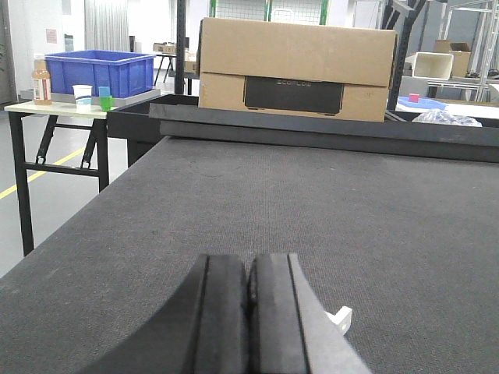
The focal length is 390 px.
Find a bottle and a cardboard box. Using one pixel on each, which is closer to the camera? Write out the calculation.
Bottle: at (40, 73), depth ≈ 154.9 cm
Cardboard box: at (326, 72), depth ≈ 94.0 cm
Depths: 94.0 < 154.9
Closer to the camera: cardboard box
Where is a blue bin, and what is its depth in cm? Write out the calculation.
Location: (127, 72)
Edge pixels: (47, 69), (153, 77)
Size in pixels = sqrt((153 - 47)^2 + (77 - 69)^2) = 106 px
Actual size ≈ 45.7 cm
Distance from the camera = focal length * actual size / size in pixels = 390 * 45.7 / 106 = 168.1 cm
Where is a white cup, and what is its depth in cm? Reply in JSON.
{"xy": [82, 91], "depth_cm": 149.0}
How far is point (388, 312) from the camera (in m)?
0.370
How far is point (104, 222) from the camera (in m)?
0.512
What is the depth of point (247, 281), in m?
0.098
